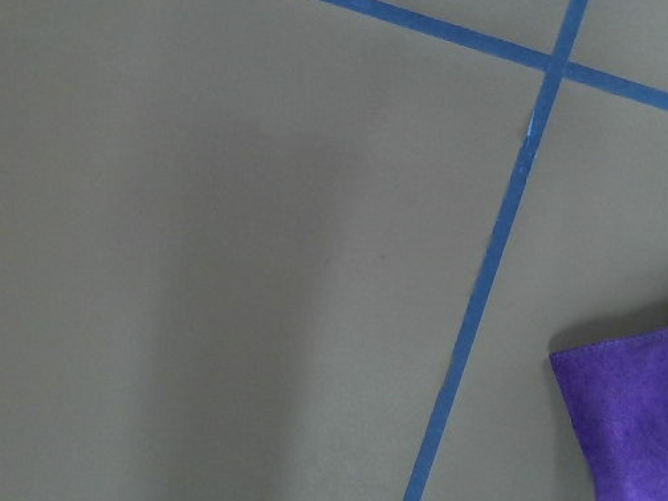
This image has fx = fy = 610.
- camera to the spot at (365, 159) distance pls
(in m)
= 0.363
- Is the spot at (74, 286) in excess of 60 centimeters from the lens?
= no
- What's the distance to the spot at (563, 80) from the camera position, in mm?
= 354
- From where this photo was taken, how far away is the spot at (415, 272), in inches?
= 14.4
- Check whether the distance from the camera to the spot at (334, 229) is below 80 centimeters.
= yes
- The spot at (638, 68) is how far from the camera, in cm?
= 35.2
